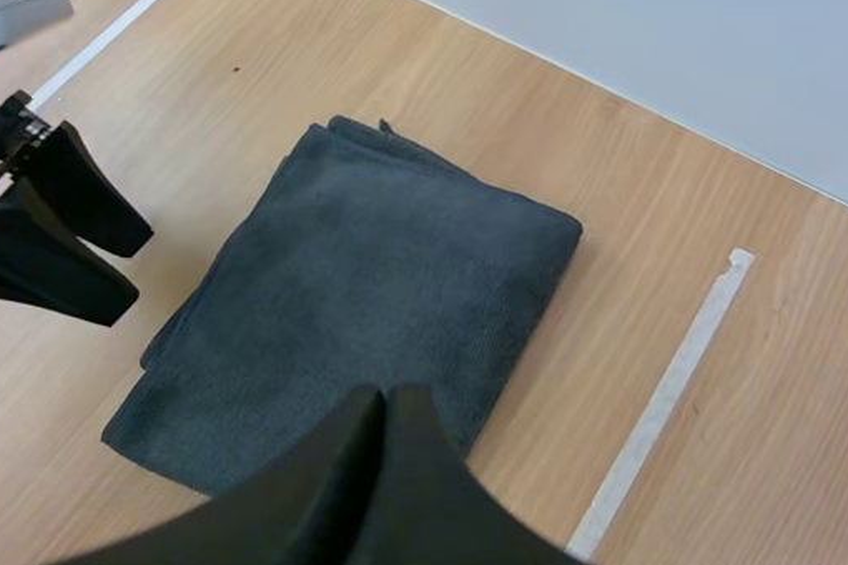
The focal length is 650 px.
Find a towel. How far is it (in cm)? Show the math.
Location: (358, 296)
Opposite edges: (213, 264), (489, 412)
Size in the image = √((489 - 213)² + (412 - 264)²) = 313 px
True size ≈ 17.0 cm
Depth = focal length · true size / size in the image = 650 · 17.0 / 313 = 35.3 cm
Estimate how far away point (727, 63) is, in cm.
33.9
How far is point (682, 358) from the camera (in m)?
0.340
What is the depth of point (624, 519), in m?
0.308
